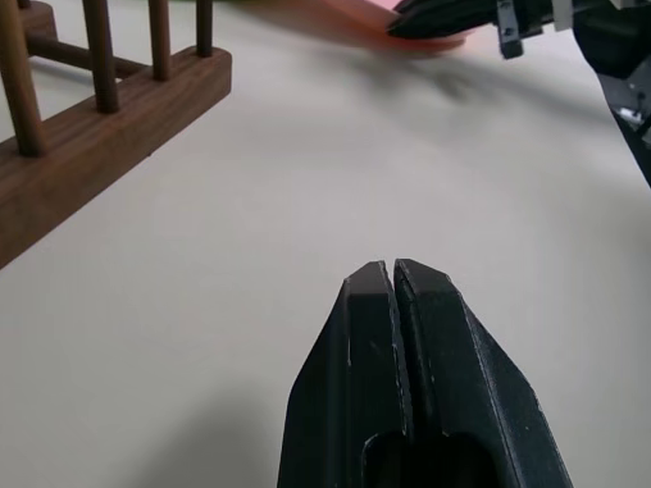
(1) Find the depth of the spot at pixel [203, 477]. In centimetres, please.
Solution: It's 10.8 cm away.
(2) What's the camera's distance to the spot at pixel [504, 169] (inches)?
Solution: About 9.2 in.
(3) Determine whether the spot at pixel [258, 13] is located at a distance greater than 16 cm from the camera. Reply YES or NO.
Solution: YES
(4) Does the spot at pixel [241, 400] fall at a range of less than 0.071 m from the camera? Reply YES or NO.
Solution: NO
